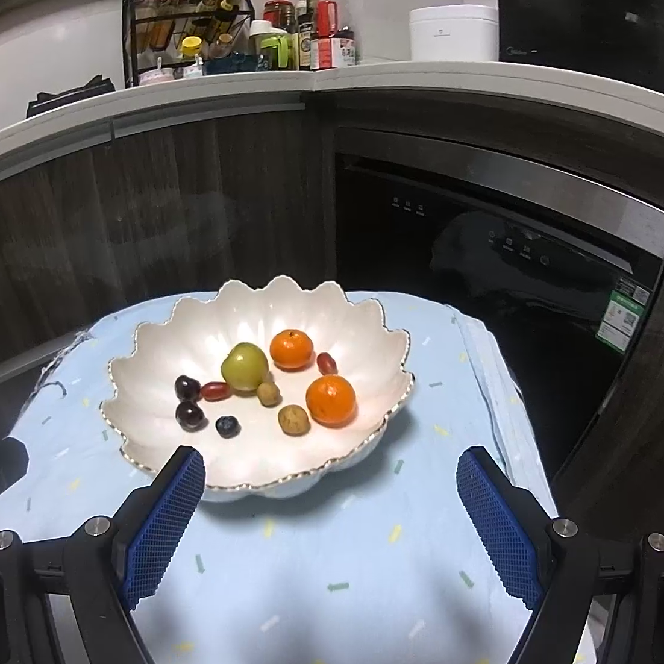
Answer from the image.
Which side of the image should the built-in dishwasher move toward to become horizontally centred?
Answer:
left
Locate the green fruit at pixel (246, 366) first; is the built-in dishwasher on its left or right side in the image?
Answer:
right
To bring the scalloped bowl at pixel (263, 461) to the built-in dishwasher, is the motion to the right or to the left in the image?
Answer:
right
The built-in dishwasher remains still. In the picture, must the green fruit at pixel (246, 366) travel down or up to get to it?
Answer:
up
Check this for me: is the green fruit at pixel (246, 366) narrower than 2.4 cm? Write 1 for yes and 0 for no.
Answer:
0
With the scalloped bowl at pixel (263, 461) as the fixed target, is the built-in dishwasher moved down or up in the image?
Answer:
down
